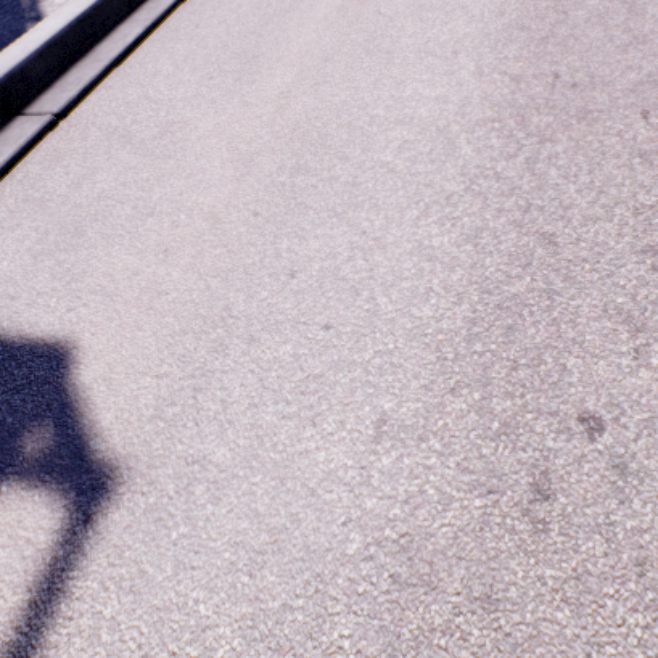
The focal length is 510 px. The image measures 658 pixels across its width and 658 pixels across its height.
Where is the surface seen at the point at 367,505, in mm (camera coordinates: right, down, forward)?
(93, 436, 1382)

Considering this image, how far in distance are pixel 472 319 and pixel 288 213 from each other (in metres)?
0.89

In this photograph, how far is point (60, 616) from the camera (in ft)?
4.48

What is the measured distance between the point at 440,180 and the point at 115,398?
1.46 m

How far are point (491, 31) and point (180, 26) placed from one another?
2.34 m

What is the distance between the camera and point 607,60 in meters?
2.28

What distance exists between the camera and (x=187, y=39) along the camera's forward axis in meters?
3.44

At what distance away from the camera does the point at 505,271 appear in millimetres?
1718

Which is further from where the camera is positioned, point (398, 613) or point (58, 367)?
point (58, 367)

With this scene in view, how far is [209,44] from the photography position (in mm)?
3306

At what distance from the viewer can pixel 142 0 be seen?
3.97m

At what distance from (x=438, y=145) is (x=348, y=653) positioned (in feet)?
5.96

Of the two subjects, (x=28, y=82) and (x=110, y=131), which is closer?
(x=110, y=131)

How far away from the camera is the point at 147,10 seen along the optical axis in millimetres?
3796

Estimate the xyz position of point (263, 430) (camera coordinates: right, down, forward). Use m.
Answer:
(-0.20, 0.29, 1.56)

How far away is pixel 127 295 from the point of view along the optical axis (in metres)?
2.00

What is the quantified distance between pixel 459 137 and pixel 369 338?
3.54 ft

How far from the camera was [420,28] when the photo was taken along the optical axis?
2.82 metres

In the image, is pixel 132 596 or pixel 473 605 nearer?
pixel 473 605

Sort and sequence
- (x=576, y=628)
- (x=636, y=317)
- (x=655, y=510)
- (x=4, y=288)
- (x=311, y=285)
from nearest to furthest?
(x=576, y=628), (x=655, y=510), (x=636, y=317), (x=311, y=285), (x=4, y=288)

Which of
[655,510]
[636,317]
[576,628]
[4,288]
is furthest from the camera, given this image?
[4,288]

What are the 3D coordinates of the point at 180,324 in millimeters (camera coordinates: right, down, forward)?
(-544, -28, 1860)

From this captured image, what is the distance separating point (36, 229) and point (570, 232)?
235 cm
